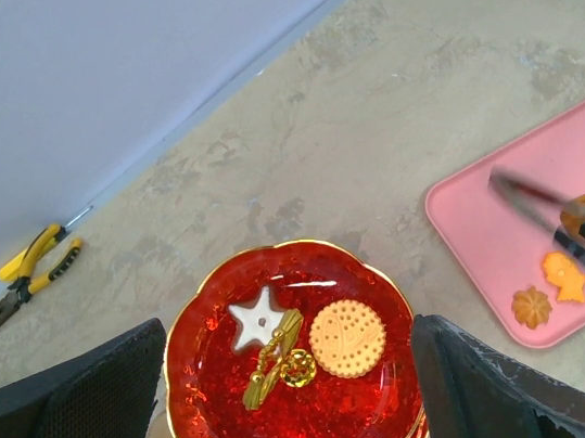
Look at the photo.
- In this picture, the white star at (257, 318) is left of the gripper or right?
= left
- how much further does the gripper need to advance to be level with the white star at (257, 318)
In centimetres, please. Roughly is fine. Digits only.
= 9
